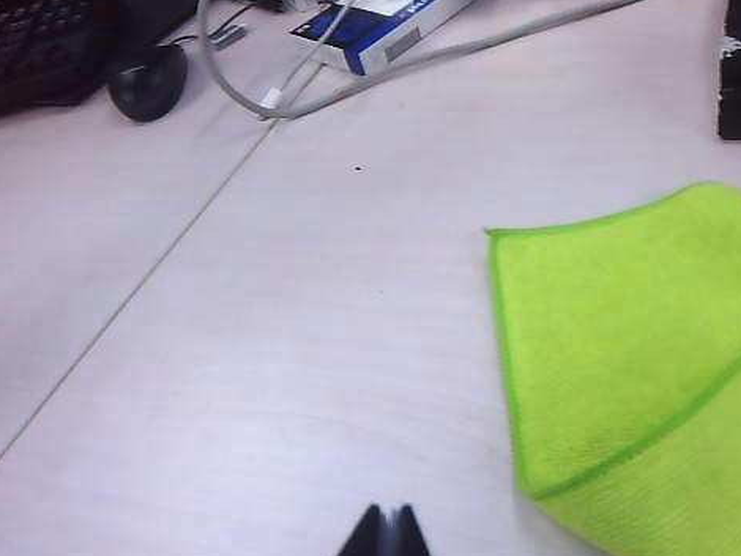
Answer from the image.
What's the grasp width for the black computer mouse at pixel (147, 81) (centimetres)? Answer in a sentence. The estimated width of the black computer mouse at pixel (147, 81) is 6.7 centimetres.
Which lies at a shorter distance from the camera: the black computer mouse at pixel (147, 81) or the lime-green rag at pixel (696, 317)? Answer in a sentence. Looking at the black computer mouse at pixel (147, 81) and the lime-green rag at pixel (696, 317), the camera sits closer to the lime-green rag.
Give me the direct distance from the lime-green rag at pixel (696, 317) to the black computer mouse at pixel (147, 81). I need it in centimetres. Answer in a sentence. The distance separating the lime-green rag at pixel (696, 317) and the black computer mouse at pixel (147, 81) is roughly 48.6 centimetres.
